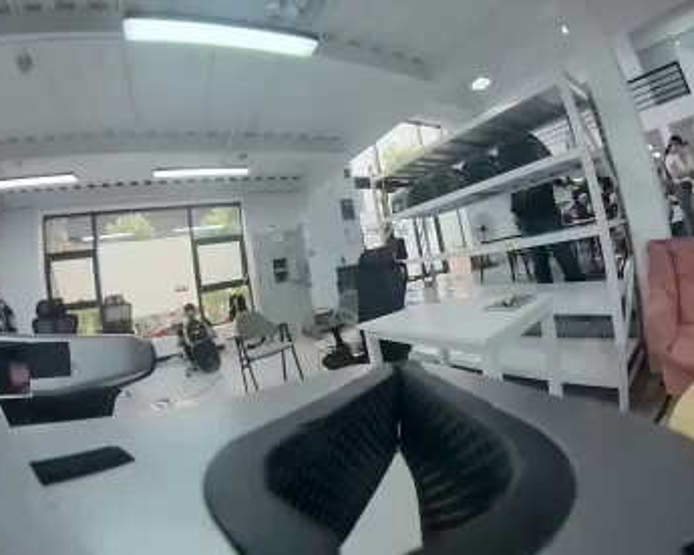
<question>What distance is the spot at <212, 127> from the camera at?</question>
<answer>366.3 cm</answer>
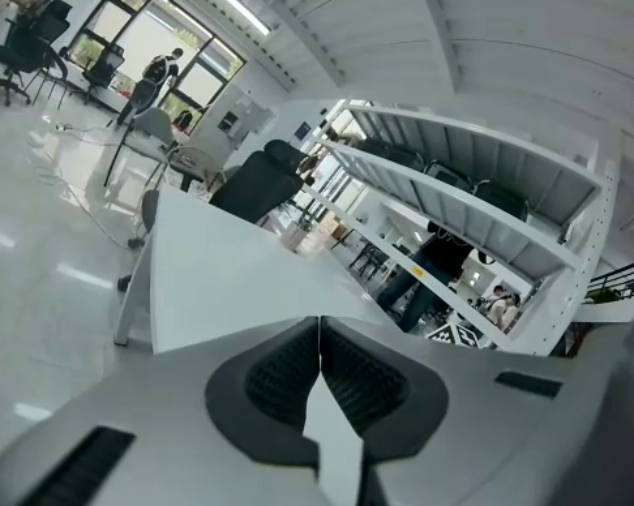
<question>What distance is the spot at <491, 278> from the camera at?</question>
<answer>555.8 cm</answer>
